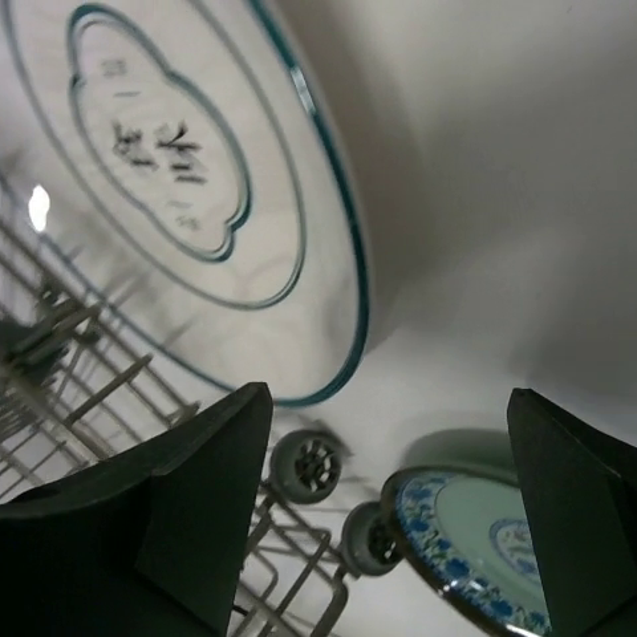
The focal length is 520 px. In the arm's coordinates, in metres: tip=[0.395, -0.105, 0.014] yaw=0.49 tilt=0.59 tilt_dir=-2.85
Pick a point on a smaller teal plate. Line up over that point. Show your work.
Smaller teal plate: pixel (491, 544)
Going straight down, the gripper lands at: (436, 339)
Offset right in the picture: about 0.034 m
Offset up in the picture: about -0.106 m
Picture right, in the arm's axes = (cos(yaw), sin(yaw)) = (cos(0.49), sin(0.49)) = (0.882, 0.471)
Picture up, in the arm's axes = (-sin(yaw), cos(yaw)) = (-0.471, 0.882)
Move = offset right * picture right + offset up * picture up = 0.034 * (0.882, 0.471) + (-0.106) * (-0.471, 0.882) = (0.080, -0.077) m
Goal = tip + move = (0.395, -0.105) + (0.080, -0.077) = (0.475, -0.182) m
Distance to move = sqrt(0.080^2 + (-0.077)^2) = 0.111 m
Lined up before the move (within 0.02 m)? 0.111 >= 0.02, so no
